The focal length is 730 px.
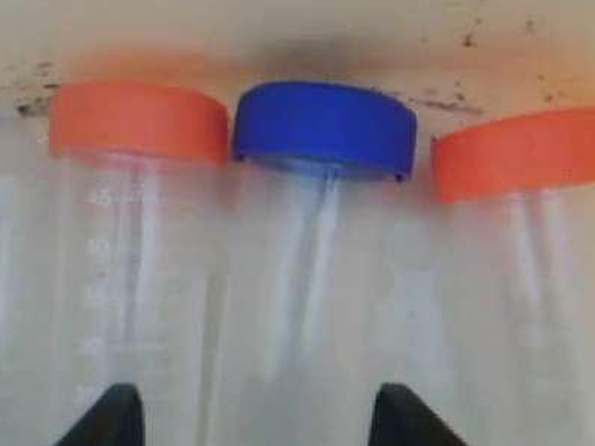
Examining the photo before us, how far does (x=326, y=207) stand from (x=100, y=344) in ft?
0.170

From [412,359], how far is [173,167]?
0.196ft

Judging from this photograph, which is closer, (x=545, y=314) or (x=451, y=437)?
(x=451, y=437)

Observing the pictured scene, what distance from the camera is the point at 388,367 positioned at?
0.470 feet

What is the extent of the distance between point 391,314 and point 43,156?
7.5 cm

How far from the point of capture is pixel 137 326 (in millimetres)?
142

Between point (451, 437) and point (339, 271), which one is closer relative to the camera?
point (451, 437)

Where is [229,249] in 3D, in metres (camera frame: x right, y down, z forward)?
(-0.013, 0.005, 0.144)

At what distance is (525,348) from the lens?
0.144 metres

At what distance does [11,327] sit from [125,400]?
4.8 cm

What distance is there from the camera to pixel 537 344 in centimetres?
14.4

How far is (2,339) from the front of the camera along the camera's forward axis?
0.141 m

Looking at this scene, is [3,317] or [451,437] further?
[3,317]

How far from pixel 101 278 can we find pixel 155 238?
1.3 centimetres

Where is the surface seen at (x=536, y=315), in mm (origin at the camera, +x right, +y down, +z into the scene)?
(46, 18, 144)

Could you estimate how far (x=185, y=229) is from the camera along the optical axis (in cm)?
14.3

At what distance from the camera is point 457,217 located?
0.145 meters

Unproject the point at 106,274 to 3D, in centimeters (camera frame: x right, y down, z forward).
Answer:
(-3.7, 1.0, 14.1)

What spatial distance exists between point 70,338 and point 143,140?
1.78 inches

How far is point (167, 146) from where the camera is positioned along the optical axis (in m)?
0.123

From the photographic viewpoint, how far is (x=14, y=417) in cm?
14.1
